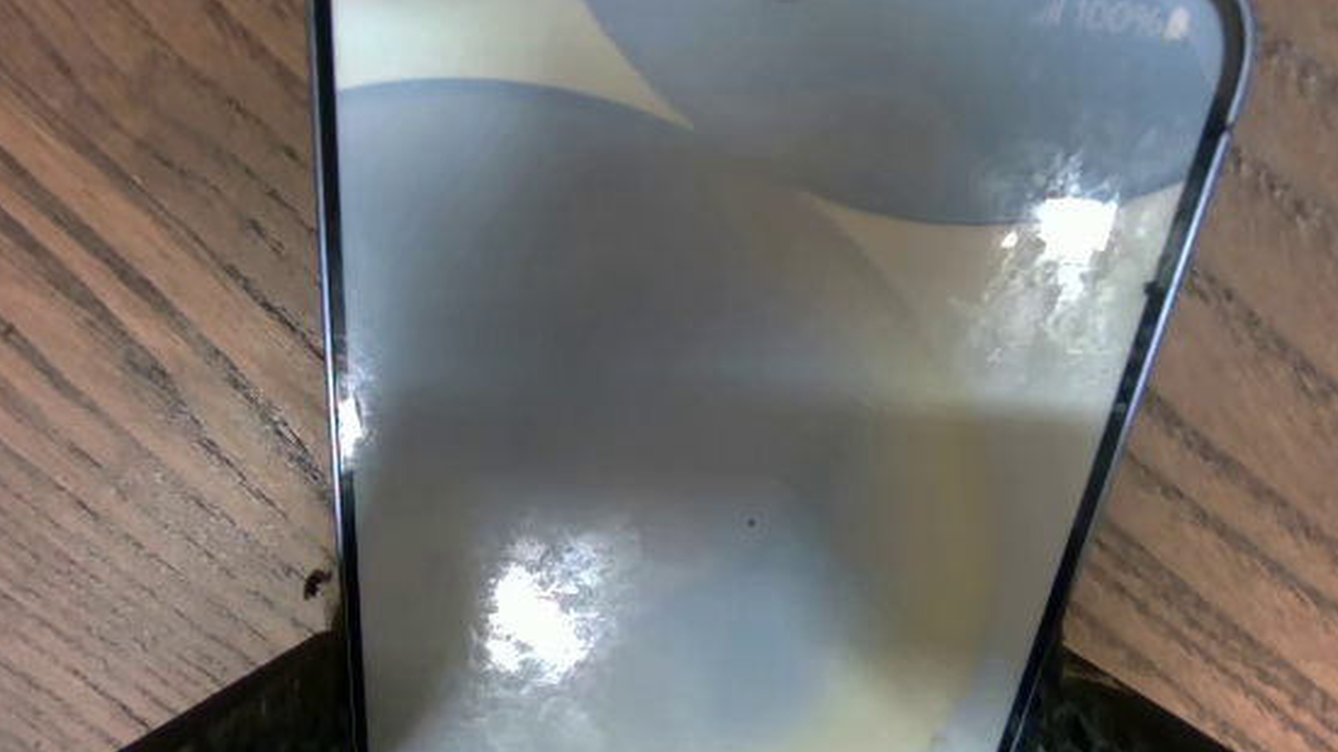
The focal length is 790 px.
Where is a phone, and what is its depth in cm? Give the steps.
Location: (718, 397)
Opposite edges: (336, 396), (1134, 396)
Size in the image = 1134 − 336 = 798 px
True size ≈ 8.3 cm
Depth = focal length × true size ÷ size in the image = 790 × 8.3 ÷ 798 = 8.2 cm
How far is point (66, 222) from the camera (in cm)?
7.7
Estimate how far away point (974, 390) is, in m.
0.080
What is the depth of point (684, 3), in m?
0.068
